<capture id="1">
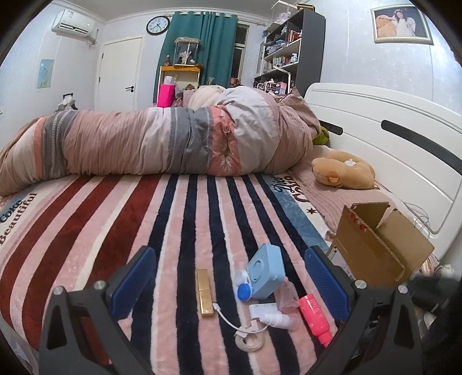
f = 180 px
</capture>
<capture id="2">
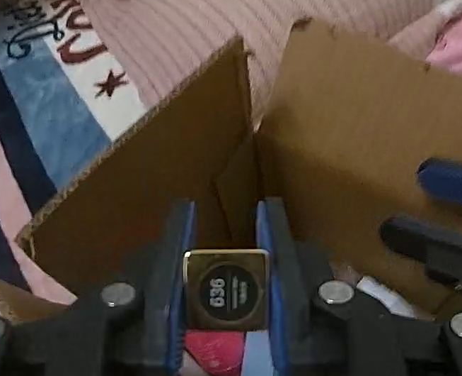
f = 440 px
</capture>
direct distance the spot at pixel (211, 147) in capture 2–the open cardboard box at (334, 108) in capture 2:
0.07 m.
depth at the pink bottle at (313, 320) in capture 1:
0.21 m.
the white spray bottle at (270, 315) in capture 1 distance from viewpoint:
0.22 m.
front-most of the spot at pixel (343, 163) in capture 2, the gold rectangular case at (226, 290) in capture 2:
The gold rectangular case at (226, 290) in capture 2.
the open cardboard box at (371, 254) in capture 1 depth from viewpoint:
0.18 m.
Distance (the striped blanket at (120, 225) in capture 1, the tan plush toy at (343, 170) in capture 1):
0.71 m.
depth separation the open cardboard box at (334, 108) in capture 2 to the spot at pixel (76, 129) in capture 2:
0.19 m.
